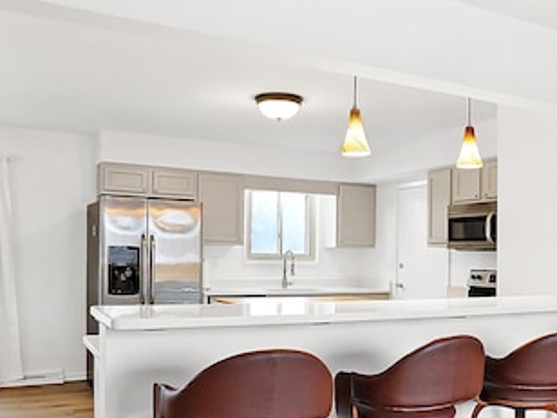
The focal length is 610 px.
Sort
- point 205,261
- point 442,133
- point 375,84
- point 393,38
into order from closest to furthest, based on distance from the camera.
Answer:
point 393,38, point 375,84, point 442,133, point 205,261

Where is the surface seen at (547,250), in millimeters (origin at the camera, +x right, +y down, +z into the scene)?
(1462, 228, 3225)

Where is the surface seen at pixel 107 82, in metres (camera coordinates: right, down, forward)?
(-1.10, -0.81, 4.16)

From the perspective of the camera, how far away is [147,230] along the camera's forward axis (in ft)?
17.5

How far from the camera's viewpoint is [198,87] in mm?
4213

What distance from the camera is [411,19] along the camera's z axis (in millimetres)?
2450

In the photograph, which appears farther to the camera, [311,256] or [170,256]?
[311,256]

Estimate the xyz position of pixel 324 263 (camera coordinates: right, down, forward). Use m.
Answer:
(0.53, 0.62, 6.83)

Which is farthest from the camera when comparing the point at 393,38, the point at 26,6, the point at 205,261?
the point at 205,261

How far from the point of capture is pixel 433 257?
5787 millimetres

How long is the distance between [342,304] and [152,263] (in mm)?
3177

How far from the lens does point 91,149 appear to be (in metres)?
6.05

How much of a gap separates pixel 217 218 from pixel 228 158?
0.62 meters

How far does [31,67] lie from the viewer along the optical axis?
3.92m

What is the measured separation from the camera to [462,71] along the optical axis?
2.55m

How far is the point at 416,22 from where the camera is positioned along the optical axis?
2459 millimetres

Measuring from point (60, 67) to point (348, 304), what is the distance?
246cm

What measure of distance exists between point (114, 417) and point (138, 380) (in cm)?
13

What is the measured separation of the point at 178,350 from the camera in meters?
2.08

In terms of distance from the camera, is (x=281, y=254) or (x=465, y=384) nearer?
(x=465, y=384)

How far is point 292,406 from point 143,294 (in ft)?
12.5

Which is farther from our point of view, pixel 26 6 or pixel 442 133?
pixel 442 133

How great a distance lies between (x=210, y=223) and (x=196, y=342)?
12.8ft
